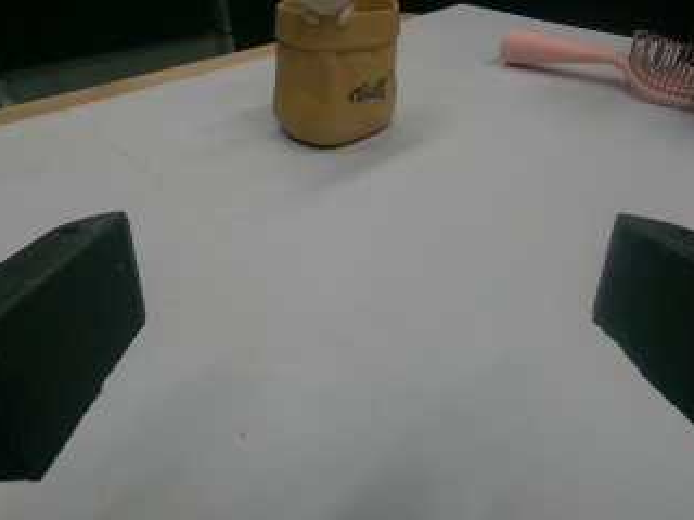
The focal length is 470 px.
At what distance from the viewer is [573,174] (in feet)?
0.917

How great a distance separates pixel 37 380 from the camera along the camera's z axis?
6.1cm

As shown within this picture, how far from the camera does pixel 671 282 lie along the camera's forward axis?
0.077m

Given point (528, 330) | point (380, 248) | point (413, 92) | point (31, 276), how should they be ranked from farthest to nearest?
point (413, 92) > point (380, 248) > point (528, 330) > point (31, 276)

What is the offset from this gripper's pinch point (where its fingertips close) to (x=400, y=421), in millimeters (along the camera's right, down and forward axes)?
(13, 57, 44)

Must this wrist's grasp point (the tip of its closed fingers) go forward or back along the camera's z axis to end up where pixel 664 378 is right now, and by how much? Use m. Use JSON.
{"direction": "back", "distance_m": 0.028}

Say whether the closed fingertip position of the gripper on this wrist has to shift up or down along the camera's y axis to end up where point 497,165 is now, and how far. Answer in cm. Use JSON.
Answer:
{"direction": "up", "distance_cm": 5.3}

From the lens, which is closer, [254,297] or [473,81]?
[254,297]

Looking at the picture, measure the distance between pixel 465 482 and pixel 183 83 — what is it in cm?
38.6

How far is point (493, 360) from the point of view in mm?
171

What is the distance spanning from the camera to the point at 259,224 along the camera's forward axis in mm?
238

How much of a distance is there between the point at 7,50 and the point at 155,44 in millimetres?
436

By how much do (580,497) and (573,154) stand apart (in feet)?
0.749

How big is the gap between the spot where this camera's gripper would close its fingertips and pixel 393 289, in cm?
9.5

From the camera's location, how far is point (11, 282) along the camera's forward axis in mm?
62

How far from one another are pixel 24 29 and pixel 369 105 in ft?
5.073

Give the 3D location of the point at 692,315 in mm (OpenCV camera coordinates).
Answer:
(54, 9, 73)

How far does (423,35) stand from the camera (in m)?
0.526

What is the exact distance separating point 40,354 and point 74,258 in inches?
0.59

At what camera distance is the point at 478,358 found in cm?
17.2

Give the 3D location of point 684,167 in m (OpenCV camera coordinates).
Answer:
(0.206, -0.056, 0.286)

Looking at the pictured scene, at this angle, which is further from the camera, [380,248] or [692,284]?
[380,248]

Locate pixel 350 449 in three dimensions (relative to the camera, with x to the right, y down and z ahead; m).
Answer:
(0.001, 0.058, 0.144)

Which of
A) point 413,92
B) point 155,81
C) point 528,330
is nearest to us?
point 528,330

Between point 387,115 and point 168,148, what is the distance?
0.478 ft

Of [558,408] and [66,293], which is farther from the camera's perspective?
[558,408]

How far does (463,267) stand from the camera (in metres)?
0.212
